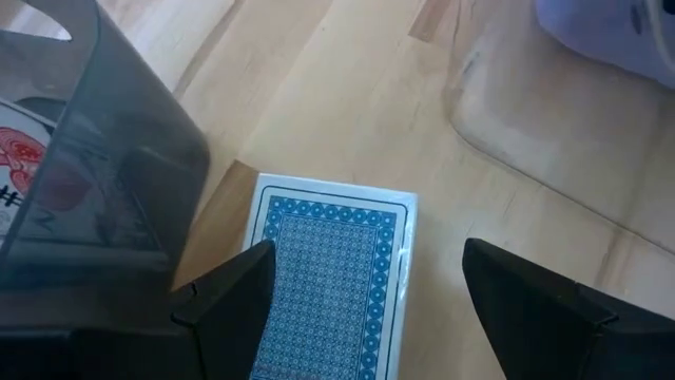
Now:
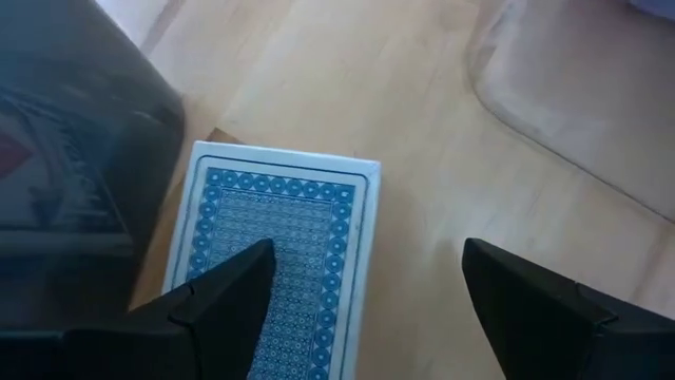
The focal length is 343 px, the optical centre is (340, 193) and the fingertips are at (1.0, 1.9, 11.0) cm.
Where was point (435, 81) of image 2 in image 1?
[418, 115]
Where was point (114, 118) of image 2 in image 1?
[154, 156]
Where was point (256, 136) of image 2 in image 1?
[271, 166]
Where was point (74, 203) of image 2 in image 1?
[123, 225]
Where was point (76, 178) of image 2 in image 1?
[123, 205]
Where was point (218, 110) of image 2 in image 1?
[237, 144]
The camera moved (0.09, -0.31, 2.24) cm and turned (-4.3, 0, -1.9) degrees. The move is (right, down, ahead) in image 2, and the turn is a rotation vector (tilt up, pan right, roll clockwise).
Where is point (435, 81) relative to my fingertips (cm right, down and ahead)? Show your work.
Match in image 1: (418, 115)
Lens distortion: small
With the camera's turn undone = (418, 115) rotated by (4.3, 0, 1.9) degrees = (423, 90)
Disparity in x = 423 - 435 = -12 px
Pixels from centre = 423 - 340 = 83 px
Depth = (focal length * move right - pixels from centre * move ahead) / disparity = (343 * 0.09 - 83 * 2.24) / (-12) = (30.87 - 185.92) / (-12) = -155.05 / (-12) = 12.9 cm
Right of the camera = (x - centre x) * depth / focal length = (435 - 340) * 12.9 / 343 = 3.6 cm
Down from the camera = (y - centre y) * depth / focal length = (81 - 193) * 12.9 / 343 = -4.2 cm
Offset = (right, down, depth) - fingertips = (3.6, -4.2, 12.9) - (1.0, 1.9, 11.0) = (2.6, -6.1, 1.9) cm
Is that point where the fingertips would close? no
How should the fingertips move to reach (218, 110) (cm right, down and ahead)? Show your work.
Match in image 1: (237, 144)
Lens distortion: small
With the camera's turn undone = (237, 144) rotated by (4.3, 0, 1.9) degrees = (238, 114)
Disparity in x = 238 - 218 = 20 px
Pixels from centre = 238 - 340 = -102 px
Depth = (focal length * move right - pixels from centre * move ahead) / disparity = (343 * 0.09 - (-102) * 2.24) / 20 = (30.87 - (-228.48)) / 20 = 259.35 / 20 = 13.0 cm
Right of the camera = (x - centre x) * depth / focal length = (218 - 340) * 13.0 / 343 = -4.6 cm
Down from the camera = (y - centre y) * depth / focal length = (110 - 193) * 13.0 / 343 = -3.1 cm
Offset = (right, down, depth) - fingertips = (-4.6, -3.1, 13.0) - (1.0, 1.9, 11.0) = (-5.6, -5.0, 2.0) cm
Is that point where the fingertips would close? no
